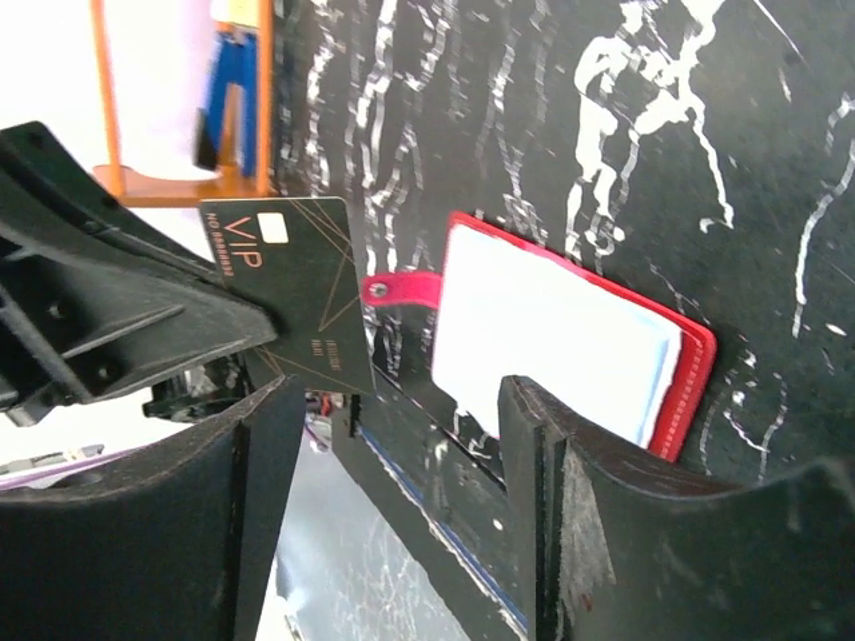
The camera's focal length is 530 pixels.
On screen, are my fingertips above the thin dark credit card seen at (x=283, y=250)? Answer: no
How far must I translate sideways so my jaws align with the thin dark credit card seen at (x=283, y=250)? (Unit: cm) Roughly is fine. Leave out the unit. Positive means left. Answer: 4
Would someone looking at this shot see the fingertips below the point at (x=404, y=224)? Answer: yes
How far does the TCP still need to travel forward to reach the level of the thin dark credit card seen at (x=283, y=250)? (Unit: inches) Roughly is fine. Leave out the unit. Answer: 2
